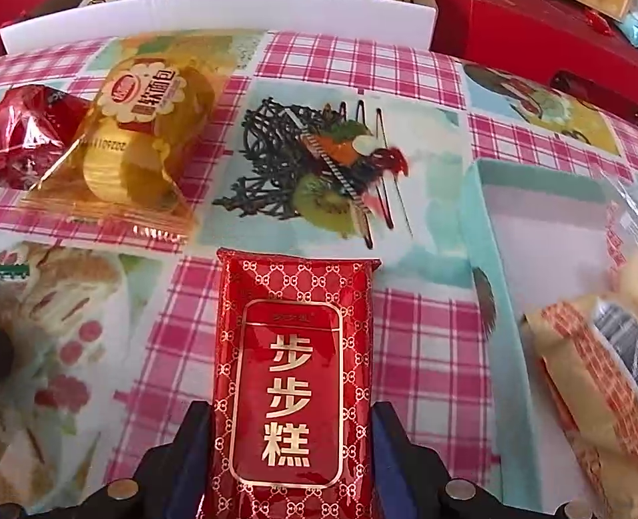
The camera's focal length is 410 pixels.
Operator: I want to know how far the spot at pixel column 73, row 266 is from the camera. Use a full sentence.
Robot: The range from the camera to the spot at pixel column 73, row 266 is 150 mm.
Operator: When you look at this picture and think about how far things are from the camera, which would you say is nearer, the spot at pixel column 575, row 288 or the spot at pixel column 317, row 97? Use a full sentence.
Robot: Comparing how far the spot at pixel column 575, row 288 and the spot at pixel column 317, row 97 are from the camera, the nearer is the spot at pixel column 575, row 288.
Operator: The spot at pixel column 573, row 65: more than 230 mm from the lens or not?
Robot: yes
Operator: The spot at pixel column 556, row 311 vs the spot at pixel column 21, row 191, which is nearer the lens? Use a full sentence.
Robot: Of the spot at pixel column 556, row 311 and the spot at pixel column 21, row 191, the shallower in depth is the spot at pixel column 556, row 311.
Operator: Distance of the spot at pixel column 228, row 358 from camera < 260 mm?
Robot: yes
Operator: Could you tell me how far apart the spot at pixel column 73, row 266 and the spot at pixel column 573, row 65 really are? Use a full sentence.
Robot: The real-world distance between the spot at pixel column 73, row 266 and the spot at pixel column 573, row 65 is approximately 425 mm.
